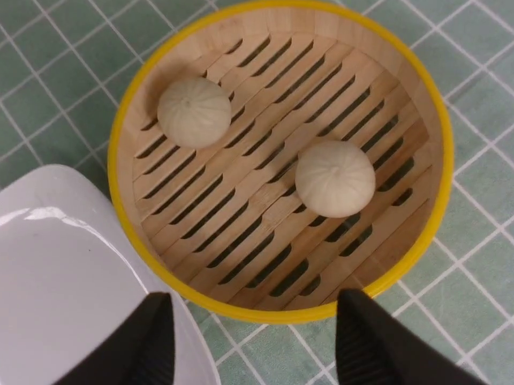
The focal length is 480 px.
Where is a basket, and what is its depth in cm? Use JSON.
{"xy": [323, 79], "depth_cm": 37.9}
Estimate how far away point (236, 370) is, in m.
0.353
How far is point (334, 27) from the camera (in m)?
0.365
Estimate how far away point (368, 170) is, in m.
0.322
